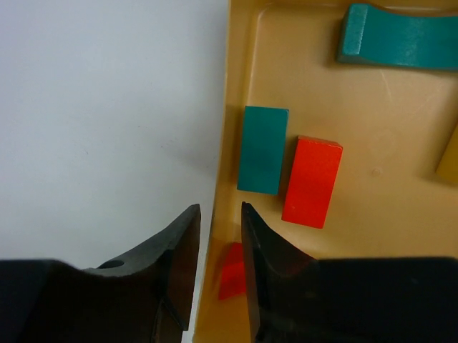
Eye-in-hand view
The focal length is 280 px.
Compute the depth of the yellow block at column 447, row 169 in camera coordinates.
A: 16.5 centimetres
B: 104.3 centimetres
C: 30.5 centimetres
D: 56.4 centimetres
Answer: A: 16.5 centimetres
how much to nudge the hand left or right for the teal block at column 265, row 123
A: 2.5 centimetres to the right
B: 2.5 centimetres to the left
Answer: A: 2.5 centimetres to the right
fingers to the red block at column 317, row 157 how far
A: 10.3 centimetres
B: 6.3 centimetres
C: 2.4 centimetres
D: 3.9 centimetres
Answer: B: 6.3 centimetres
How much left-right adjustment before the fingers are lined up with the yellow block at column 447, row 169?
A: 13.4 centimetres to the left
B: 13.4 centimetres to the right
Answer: B: 13.4 centimetres to the right
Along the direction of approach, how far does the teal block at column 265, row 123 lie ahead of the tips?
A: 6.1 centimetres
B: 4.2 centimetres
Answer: B: 4.2 centimetres
